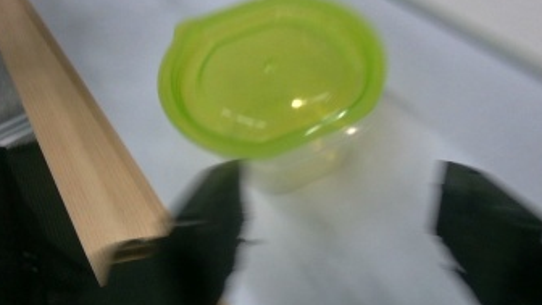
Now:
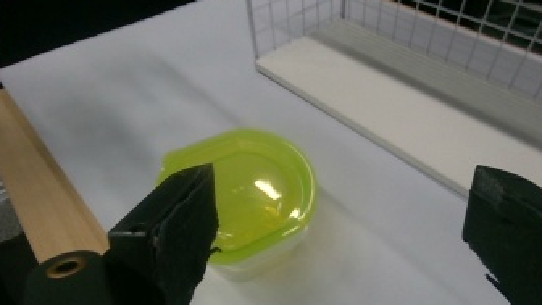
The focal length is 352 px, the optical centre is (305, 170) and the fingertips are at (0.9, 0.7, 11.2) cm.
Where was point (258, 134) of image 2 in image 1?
[303, 0]
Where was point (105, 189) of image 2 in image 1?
[118, 85]
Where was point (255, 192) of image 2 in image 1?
[296, 75]
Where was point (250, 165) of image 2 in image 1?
[292, 40]
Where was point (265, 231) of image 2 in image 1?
[305, 123]
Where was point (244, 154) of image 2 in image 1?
[284, 25]
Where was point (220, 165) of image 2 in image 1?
[250, 39]
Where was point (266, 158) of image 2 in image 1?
[315, 33]
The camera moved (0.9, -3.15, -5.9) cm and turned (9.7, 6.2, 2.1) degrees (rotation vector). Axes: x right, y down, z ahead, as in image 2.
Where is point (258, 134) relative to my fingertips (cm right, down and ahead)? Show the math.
Match in image 1: (303, 0)
Lens distortion: small
With the camera's turn undone = (303, 0) rotated by (-9.7, -6.2, -2.1) degrees = (261, 69)
Disparity in y = 69 − 134 = -65 px
Pixels from centre = 69 − 170 = -101 px
Depth = (focal length × move down − pixels from centre × move ahead) ÷ disparity = (352 × (-3.15) − (-101) × (-5.9)) ÷ (-65) = (-1108.8 − 595.9) ÷ (-65) = -1704.7 ÷ (-65) = 26.2 cm
Right of the camera = (x − centre x) × depth ÷ focal length = (258 − 305) × 26.2 ÷ 352 = -3.5 cm
Down from the camera = (y − centre y) × depth ÷ focal length = (134 − 170) × 26.2 ÷ 352 = -2.7 cm
Offset = (right, down, depth) − fingertips = (-3.5, -2.7, 26.2) − (0.9, 0.7, 11.2) = (-4.4, -3.4, 15.0) cm
If I closed now, would that point be between the fingertips? no
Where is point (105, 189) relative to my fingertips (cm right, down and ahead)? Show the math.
Match in image 1: (118, 85)
Lens distortion: small
With the camera's turn undone = (118, 85) rotated by (-9.7, -6.2, -2.1) degrees = (69, 150)
Disparity in y = 150 − 189 = -39 px
Pixels from centre = 150 − 170 = -20 px
Depth = (focal length × move down − pixels from centre × move ahead) ÷ disparity = (352 × (-3.15) − (-20) × (-5.9)) ÷ (-39) = (-1108.8 − 118) ÷ (-39) = -1226.8 ÷ (-39) = 31.5 cm
Right of the camera ≈ -18.1 cm
Down from the camera ≈ 1.7 cm
Offset = (right, down, depth) − fingertips = (-18.1, 1.7, 31.5) − (0.9, 0.7, 11.2) = (-19.0, 1.0, 20.3) cm
If I closed now, would that point be between the fingertips? no
